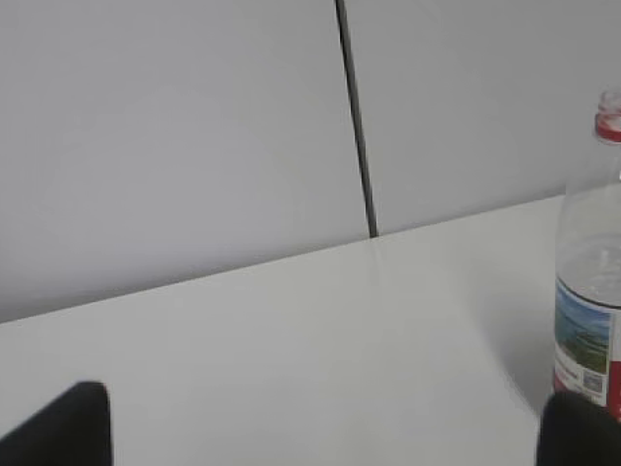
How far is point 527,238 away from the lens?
1.978 ft

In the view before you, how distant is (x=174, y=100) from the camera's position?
1.866ft

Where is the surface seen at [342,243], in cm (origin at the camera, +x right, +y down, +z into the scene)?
(3.2, 1.1, 66.3)

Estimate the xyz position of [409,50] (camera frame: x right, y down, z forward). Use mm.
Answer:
(86, -159, 577)

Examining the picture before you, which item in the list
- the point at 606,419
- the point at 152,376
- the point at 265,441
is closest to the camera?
the point at 606,419

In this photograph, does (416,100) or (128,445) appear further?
(416,100)

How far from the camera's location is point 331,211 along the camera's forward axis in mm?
644

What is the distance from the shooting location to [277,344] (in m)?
0.528

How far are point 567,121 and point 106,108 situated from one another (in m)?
0.425

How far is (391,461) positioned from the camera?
16.18 inches

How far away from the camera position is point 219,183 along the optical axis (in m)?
0.612

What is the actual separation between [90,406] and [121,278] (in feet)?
1.830

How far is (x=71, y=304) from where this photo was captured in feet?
2.137

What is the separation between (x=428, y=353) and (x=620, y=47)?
0.346m

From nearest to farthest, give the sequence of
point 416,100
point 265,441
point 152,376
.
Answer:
point 265,441 → point 152,376 → point 416,100

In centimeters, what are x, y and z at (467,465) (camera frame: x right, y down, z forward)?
(9.5, 14.1, 39.9)

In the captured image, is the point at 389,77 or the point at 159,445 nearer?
the point at 159,445

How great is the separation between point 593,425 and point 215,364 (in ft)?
1.444

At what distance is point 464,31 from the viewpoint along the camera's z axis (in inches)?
22.70

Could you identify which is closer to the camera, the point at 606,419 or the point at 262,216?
the point at 606,419

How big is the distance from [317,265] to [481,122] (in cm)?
20.4

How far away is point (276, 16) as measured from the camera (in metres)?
0.548

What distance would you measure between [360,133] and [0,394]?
1.229ft
